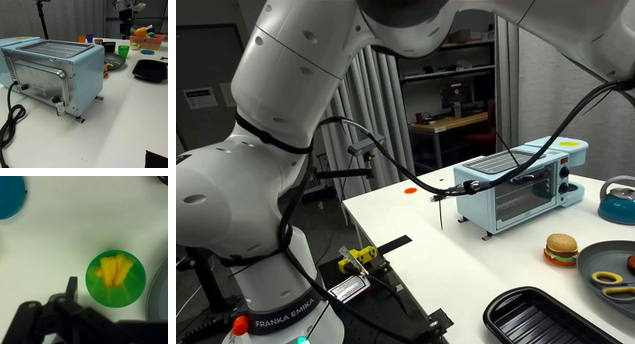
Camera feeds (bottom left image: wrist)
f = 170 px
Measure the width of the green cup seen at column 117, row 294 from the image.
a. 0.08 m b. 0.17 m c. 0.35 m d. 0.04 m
a
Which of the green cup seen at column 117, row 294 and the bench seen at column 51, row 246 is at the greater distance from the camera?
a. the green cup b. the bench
b
